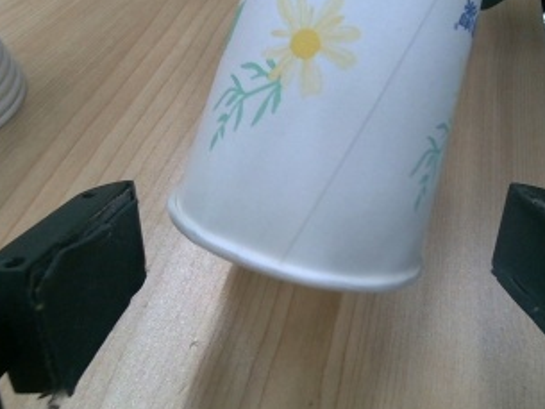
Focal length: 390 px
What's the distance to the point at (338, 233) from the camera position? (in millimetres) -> 80
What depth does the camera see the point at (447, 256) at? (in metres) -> 0.152
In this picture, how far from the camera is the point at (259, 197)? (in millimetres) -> 81
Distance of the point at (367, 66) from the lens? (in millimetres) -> 75
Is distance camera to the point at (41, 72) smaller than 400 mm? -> Yes
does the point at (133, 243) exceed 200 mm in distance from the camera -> No
